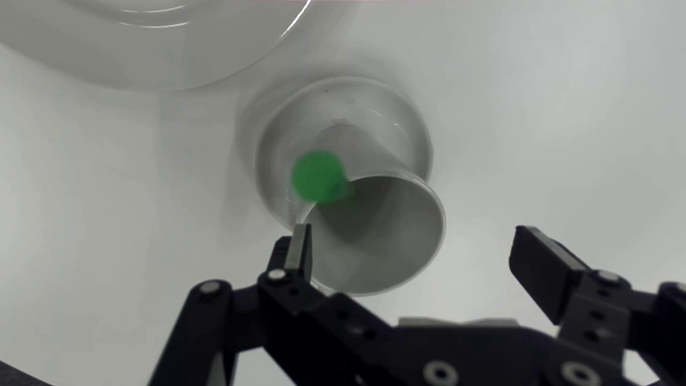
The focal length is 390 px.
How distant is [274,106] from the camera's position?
0.994ft

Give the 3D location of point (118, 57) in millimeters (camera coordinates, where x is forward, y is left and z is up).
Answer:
(259, 149, 90)

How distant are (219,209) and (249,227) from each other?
31 millimetres

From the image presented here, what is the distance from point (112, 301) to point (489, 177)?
36.7cm

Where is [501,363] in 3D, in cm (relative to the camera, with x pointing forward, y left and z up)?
(8.8, -3.5, -3.8)

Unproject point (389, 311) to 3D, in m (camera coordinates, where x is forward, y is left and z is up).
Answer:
(0.420, -0.048, -0.124)

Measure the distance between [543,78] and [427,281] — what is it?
0.217 m

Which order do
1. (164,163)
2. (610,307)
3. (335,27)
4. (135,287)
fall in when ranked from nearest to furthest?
(610,307) → (335,27) → (164,163) → (135,287)

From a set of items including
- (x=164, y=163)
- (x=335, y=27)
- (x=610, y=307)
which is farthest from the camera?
(x=164, y=163)

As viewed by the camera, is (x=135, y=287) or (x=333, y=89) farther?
(x=135, y=287)

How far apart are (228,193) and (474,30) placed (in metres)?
0.233

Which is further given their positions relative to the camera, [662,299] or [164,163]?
[164,163]

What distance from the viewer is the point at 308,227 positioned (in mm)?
152

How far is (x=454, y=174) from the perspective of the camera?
0.353 m

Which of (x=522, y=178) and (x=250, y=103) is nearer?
(x=250, y=103)

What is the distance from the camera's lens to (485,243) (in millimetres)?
395

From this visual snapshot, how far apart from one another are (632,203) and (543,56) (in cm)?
19.8

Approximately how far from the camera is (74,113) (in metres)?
0.284

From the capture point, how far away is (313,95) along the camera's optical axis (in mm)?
298

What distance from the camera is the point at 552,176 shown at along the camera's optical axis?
0.369 meters

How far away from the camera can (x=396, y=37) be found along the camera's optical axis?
0.958 ft

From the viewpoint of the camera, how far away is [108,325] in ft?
1.241

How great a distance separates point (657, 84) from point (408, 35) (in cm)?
22.8
